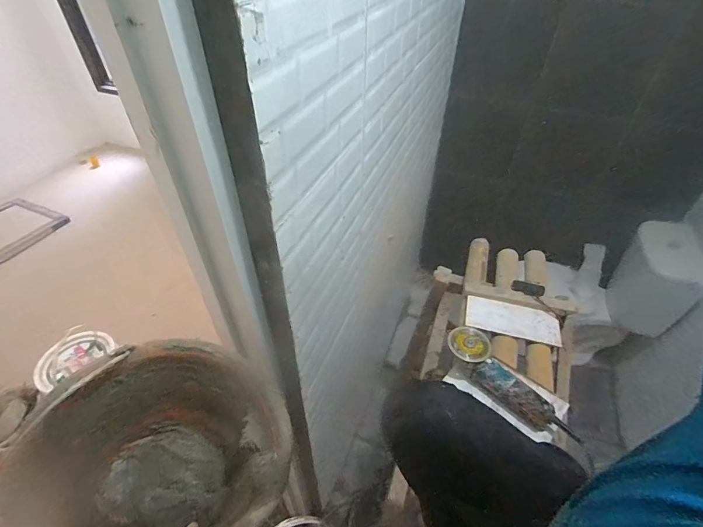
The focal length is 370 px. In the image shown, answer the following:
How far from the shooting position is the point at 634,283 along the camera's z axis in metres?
1.637

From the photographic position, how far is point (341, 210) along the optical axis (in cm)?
73.5

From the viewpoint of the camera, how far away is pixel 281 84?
0.416m

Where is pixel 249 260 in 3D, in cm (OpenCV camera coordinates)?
(-14.8, -0.5, 53.4)

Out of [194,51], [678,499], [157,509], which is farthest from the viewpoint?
[157,509]

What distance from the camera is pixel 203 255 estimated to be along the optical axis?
0.500 meters

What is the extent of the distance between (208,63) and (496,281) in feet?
3.433

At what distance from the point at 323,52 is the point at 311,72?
1.56 inches

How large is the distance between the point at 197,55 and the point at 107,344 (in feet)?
5.556

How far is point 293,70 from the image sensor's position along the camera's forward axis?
0.432 meters

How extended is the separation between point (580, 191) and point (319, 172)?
59.33 inches

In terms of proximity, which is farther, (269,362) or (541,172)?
(541,172)

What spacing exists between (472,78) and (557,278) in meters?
1.085

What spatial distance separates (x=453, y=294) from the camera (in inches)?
47.70

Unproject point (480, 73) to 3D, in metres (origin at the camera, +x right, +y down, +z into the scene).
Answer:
(0.595, -0.877, 1.698)

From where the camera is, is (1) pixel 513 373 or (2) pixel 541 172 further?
(2) pixel 541 172

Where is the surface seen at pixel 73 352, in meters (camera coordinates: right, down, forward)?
(-1.195, 0.383, 1.585)

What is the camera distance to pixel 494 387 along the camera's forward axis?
847 mm

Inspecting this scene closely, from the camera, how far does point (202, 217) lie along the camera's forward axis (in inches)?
17.96

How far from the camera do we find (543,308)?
40.74 inches

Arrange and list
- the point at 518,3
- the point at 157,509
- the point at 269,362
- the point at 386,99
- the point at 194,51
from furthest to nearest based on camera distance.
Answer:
the point at 518,3 > the point at 386,99 > the point at 269,362 > the point at 157,509 > the point at 194,51

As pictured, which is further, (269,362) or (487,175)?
(487,175)

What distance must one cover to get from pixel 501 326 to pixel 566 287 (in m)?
1.106
